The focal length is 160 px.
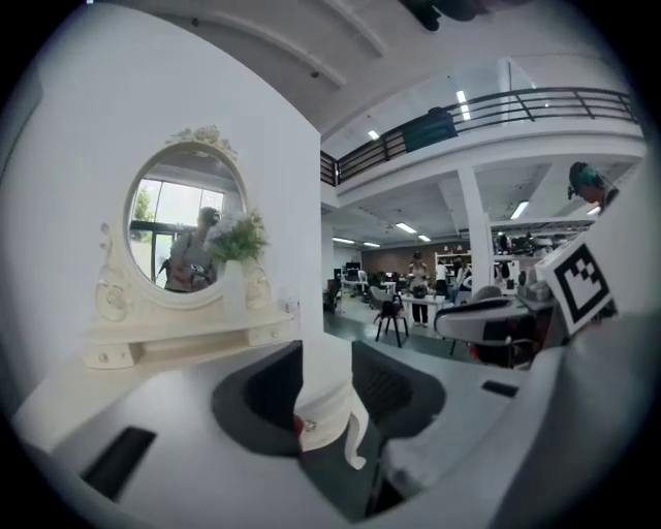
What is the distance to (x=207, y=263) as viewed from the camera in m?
0.48

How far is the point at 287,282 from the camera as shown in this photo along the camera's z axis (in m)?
0.73

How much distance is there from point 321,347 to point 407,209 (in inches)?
166.34

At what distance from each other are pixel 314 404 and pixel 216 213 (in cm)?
70.0

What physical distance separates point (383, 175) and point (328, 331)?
9.364ft

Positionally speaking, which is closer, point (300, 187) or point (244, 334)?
point (244, 334)

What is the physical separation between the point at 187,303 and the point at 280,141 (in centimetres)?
88.8

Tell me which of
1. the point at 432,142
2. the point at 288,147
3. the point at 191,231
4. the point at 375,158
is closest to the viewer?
the point at 191,231

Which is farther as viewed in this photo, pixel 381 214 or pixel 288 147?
pixel 381 214

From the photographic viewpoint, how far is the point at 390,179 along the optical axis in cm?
238.6

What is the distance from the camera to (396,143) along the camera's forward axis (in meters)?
2.38

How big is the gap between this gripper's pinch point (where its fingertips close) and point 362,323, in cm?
299.7

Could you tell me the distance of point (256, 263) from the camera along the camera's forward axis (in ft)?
2.02

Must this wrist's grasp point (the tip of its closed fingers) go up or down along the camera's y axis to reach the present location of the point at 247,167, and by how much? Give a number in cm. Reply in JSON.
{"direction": "up", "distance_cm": 48.5}

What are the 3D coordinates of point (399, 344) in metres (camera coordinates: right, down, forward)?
(0.874, 1.009, 1.765)

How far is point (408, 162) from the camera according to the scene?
207.3 centimetres

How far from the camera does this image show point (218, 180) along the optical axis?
1.679ft

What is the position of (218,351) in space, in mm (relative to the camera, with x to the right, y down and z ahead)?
(-377, 293, 421)

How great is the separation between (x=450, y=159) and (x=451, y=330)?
2.73 m

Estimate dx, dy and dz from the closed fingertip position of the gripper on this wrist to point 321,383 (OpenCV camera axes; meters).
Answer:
(-0.030, 0.250, 0.232)

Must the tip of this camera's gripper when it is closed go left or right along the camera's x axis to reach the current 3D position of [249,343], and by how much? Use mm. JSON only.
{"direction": "left", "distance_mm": 285}

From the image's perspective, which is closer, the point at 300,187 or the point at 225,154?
the point at 225,154

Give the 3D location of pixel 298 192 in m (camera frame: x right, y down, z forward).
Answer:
(-0.172, -0.400, 0.807)

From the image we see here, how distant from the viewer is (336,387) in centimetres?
33.4

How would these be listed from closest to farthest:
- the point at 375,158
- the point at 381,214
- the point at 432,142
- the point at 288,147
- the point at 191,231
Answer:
the point at 191,231, the point at 288,147, the point at 432,142, the point at 375,158, the point at 381,214

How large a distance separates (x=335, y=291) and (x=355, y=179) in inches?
105.12

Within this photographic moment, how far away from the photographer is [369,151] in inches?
109.63
